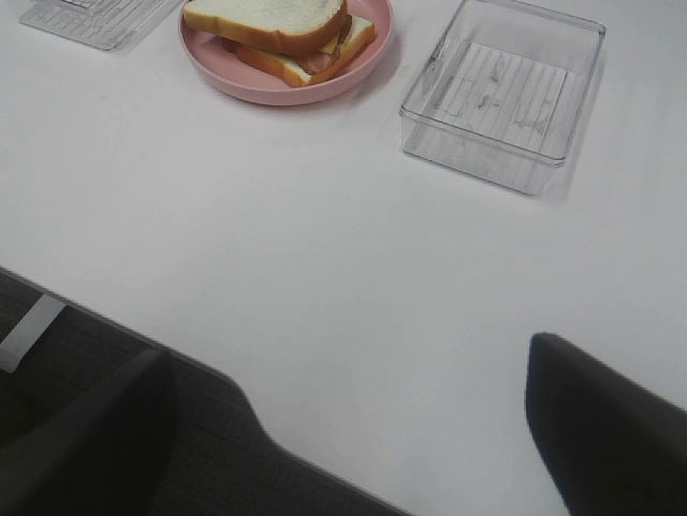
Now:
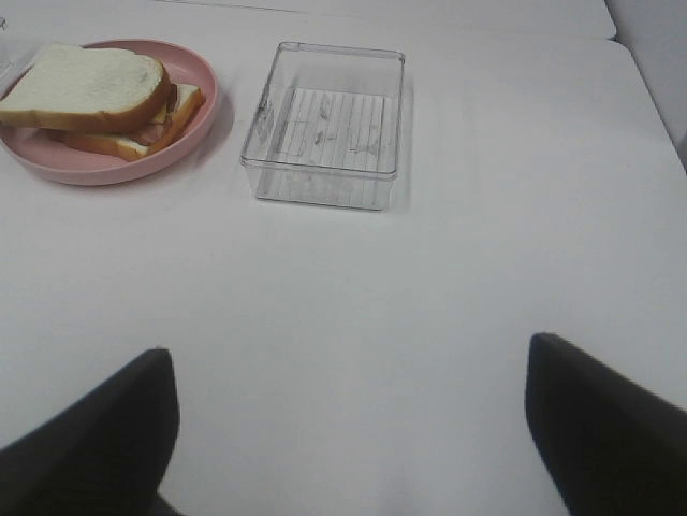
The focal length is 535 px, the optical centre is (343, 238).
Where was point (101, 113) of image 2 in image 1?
[276, 32]
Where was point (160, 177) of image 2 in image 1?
[315, 109]
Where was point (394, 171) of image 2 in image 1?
[562, 158]
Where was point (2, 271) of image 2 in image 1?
[160, 165]
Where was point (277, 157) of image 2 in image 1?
[434, 113]
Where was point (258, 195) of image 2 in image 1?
[405, 148]
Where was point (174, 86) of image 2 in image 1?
[349, 17]
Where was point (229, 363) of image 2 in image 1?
[340, 310]
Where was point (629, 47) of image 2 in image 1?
out of view
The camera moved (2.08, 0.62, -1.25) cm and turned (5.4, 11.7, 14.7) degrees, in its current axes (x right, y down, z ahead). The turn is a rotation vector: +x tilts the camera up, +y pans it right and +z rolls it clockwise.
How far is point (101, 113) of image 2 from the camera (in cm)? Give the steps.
In image 1: (276, 32)
Lens distortion: small
Corrected for the turn = (276, 32) rotated by (-5.4, -11.7, -14.7) degrees = (119, 116)
Disparity in x = 119 − 101 = 18 px
Pixels from centre = 119 − 343 = -224 px
Depth = (focal length × move right − pixels from centre × move ahead) / disparity = (535 × 2.08 − (-224) × (-1.25)) / 18 = (1112.8 − 280) / 18 = 832.8 / 18 = 46.3 cm
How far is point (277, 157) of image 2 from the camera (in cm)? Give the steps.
In image 1: (434, 113)
Lens distortion: small
Corrected for the turn = (434, 113) rotated by (-5.4, -11.7, -14.7) degrees = (297, 161)
Disparity in x = 297 − 277 = 20 px
Pixels from centre = 297 − 343 = -46 px
Depth = (focal length × move right − pixels from centre × move ahead) / disparity = (535 × 2.08 − (-46) × (-1.25)) / 20 = (1112.8 − 57.5) / 20 = 1055.3 / 20 = 52.8 cm
